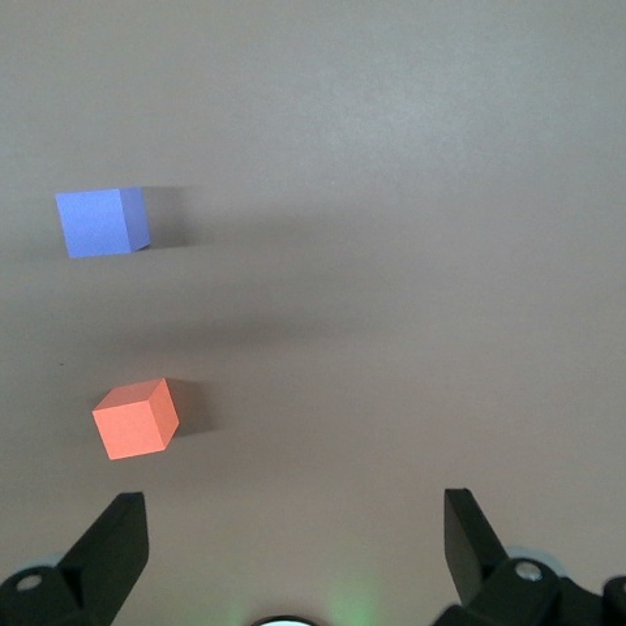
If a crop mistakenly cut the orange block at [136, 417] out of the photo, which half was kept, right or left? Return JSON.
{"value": "right"}
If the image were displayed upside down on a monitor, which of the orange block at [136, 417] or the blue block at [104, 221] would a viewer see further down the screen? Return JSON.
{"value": "the blue block"}
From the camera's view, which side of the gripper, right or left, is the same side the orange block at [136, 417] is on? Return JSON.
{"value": "left"}
